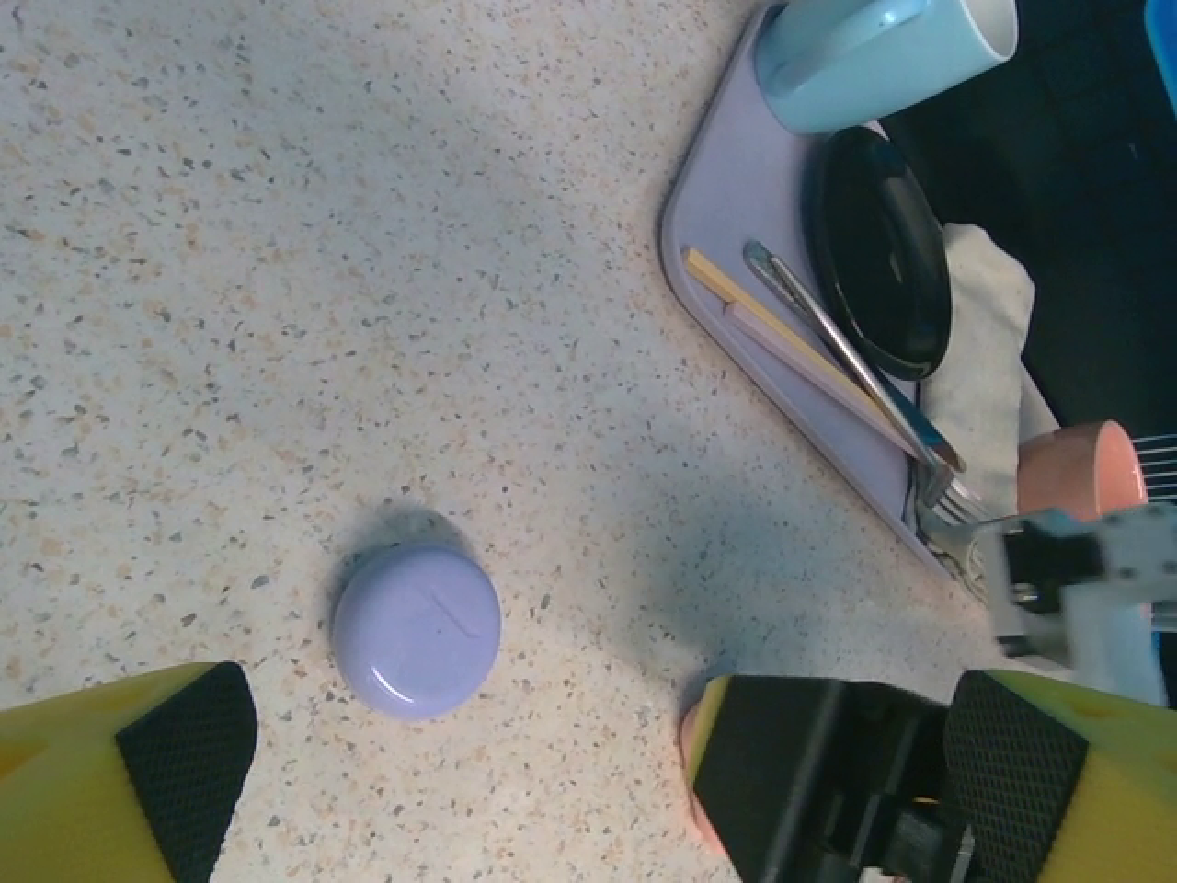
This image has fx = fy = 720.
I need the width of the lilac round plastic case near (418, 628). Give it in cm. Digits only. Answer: 4.8
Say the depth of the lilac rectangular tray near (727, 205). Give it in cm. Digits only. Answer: 34.3
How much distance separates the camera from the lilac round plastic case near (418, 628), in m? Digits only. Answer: 0.196
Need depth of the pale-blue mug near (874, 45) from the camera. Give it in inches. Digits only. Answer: 12.9
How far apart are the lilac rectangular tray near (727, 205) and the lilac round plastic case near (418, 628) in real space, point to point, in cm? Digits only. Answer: 24.8
